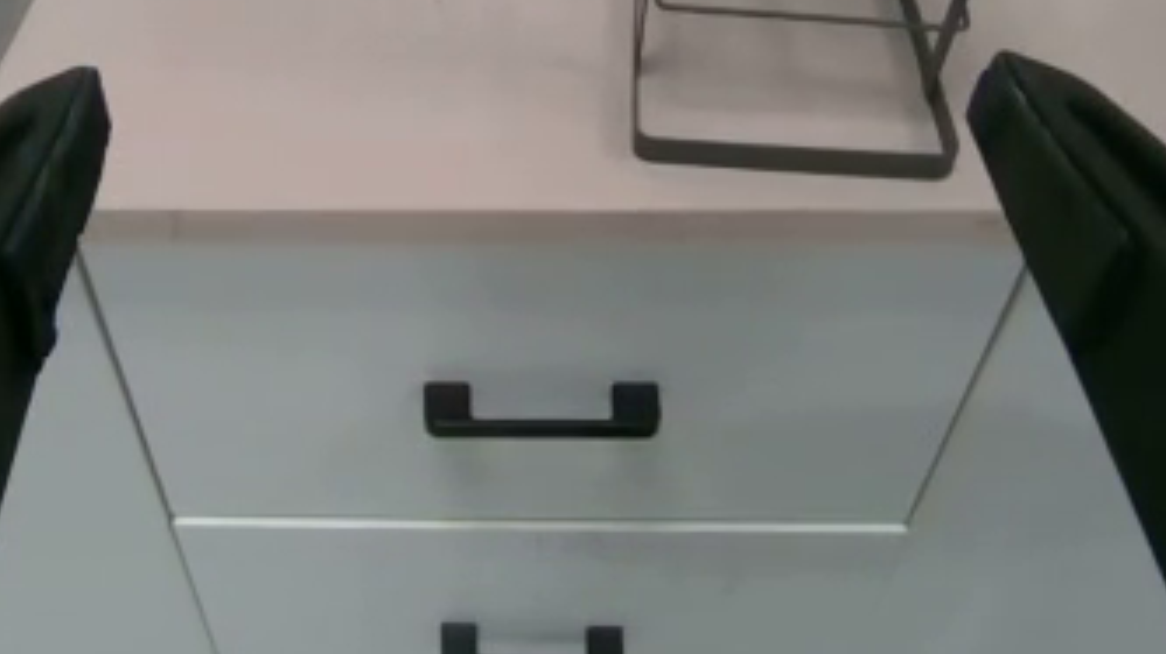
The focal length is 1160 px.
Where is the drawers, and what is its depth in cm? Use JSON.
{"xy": [540, 396], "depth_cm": 50.7}
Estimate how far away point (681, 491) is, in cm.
55.6
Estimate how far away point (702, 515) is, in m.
0.571
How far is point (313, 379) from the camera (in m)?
0.500
